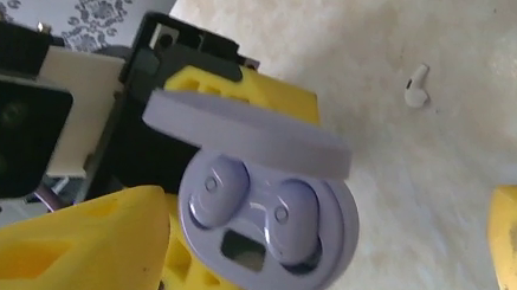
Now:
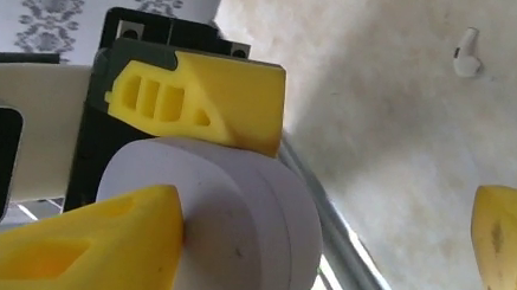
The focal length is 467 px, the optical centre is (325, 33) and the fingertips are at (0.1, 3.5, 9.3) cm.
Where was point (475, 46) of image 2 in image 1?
[424, 81]
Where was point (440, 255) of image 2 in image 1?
[370, 265]
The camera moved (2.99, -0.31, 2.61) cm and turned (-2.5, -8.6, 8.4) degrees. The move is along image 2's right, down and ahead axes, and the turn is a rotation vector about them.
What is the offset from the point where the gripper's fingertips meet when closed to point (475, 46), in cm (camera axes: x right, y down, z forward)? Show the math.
Match in image 1: (424, 81)
Lens distortion: small
With the camera's turn undone = (424, 81) rotated by (2.5, 8.6, -8.4) degrees = (504, 41)
Parallax in x = 504 − 475 = 29 px
Pixels from centre = 504 − 325 = 179 px
Depth = (focal length × move right − pixels from centre × move ahead) ÷ parallax = (467 × 2.99 − 179 × 2.61) ÷ 29 = (1396.33 − 467.19) ÷ 29 = 929.14 ÷ 29 = 32.0 cm
Right of the camera = (x − centre x) × depth ÷ focal length = (475 − 325) × 32.0 ÷ 467 = 10.3 cm
Down from the camera = (y − centre y) × depth ÷ focal length = (46 − 33) × 32.0 ÷ 467 = 0.9 cm
Offset = (right, down, depth) − fingertips = (10.3, 0.9, 32.0) − (0.1, 3.5, 9.3) = (10.2, -2.6, 22.7) cm
Between the fingers? no
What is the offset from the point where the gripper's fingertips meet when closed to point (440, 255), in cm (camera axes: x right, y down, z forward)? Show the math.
Match in image 1: (370, 265)
Lens distortion: small
With the camera's turn undone = (370, 265) rotated by (2.5, 8.6, -8.4) degrees = (473, 233)
Parallax in x = 473 − 440 = 33 px
Pixels from centre = 473 − 325 = 148 px
Depth = (focal length × move right − pixels from centre × move ahead) ÷ parallax = (467 × 2.99 − 148 × 2.61) ÷ 33 = (1396.33 − 386.28) ÷ 33 = 1010.05 ÷ 33 = 30.6 cm
Right of the camera ≈ 7.6 cm
Down from the camera ≈ 14.7 cm
Offset = (right, down, depth) − fingertips = (7.6, 14.7, 30.6) − (0.1, 3.5, 9.3) = (7.5, 11.2, 21.3) cm
Between the fingers? no
